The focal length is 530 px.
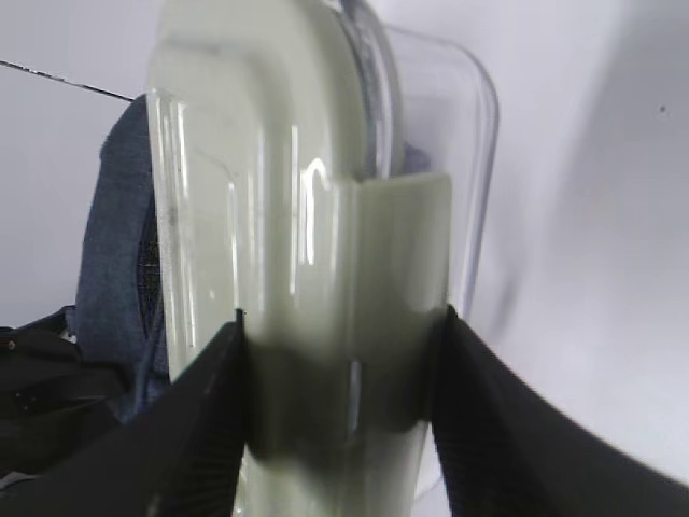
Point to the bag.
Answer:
(117,259)

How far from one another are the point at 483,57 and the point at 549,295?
0.171m

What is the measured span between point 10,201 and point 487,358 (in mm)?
752

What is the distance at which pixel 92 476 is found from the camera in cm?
6.4

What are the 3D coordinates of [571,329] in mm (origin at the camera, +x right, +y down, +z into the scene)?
(121, 49, 288)

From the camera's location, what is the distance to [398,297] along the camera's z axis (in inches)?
3.72

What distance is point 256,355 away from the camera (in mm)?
102

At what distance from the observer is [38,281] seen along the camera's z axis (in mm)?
729

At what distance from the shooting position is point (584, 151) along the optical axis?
0.296m

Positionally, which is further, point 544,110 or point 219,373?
point 544,110

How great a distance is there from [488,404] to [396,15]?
42.3 centimetres

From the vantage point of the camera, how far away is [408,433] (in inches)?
4.23

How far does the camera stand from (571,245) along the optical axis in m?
0.295

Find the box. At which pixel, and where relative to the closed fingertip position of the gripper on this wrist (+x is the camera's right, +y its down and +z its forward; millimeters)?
[313,268], offset (-5, -20, -30)

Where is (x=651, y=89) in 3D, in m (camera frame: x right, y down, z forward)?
(0.155, -0.076, 0.271)

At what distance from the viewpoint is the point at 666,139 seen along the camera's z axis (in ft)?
0.859

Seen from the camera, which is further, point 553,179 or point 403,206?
point 553,179

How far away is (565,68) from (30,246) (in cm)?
68.9
